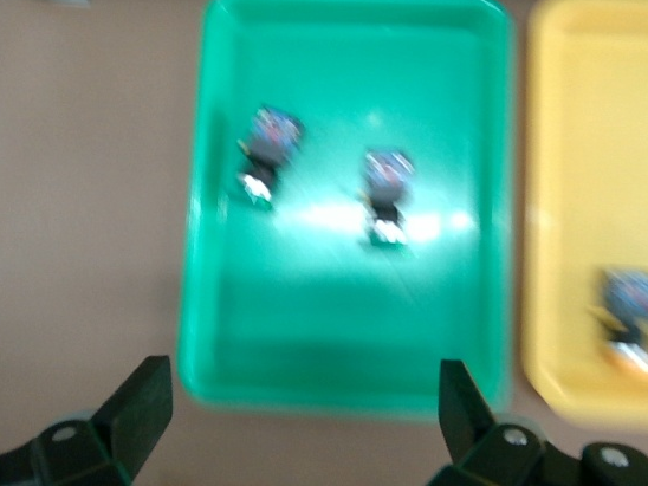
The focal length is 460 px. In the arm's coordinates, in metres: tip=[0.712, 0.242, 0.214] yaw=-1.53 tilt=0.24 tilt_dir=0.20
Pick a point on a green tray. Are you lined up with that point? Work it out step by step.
Green tray: pixel (306, 317)
Spot straight below the gripper: (335, 309)
Gap right in the picture ≈ -0.023 m
Gap up in the picture ≈ -0.006 m
Picture right, in the arm's axes = (cos(yaw), sin(yaw)) = (cos(-1.53), sin(-1.53)) = (0.041, -0.999)
Picture up, in the arm's axes = (-sin(yaw), cos(yaw)) = (0.999, 0.041)
Move = gap right × picture right + gap up × picture up = -0.023 × (0.041, -0.999) + (-0.006) × (0.999, 0.041) = (-0.007, 0.023) m
Target = tip + move = (0.712, 0.242) + (-0.007, 0.023) = (0.705, 0.265) m
Length of the move = √((-0.007)² + 0.023²) = 0.024 m
Lined up (within 0.02 m)? 0.024 ≥ 0.02, so no
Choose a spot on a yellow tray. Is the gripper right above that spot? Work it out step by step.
Yellow tray: pixel (622, 120)
Spot straight below the gripper: (335, 309)
Gap right in the picture ≈ 0.243 m
Gap up in the picture ≈ 0.152 m
Picture right, in the arm's axes = (cos(yaw), sin(yaw)) = (cos(-1.53), sin(-1.53)) = (0.041, -0.999)
Picture up, in the arm's axes = (-sin(yaw), cos(yaw)) = (0.999, 0.041)
Move = gap right × picture right + gap up × picture up = 0.243 × (0.041, -0.999) + 0.152 × (0.999, 0.041) = (0.162, -0.237) m
Target = tip + move = (0.712, 0.242) + (0.162, -0.237) = (0.874, 0.005) m
Length of the move = √(0.162² + (-0.237)²) = 0.287 m
Lined up (within 0.02 m)? 0.287 ≥ 0.02, so no
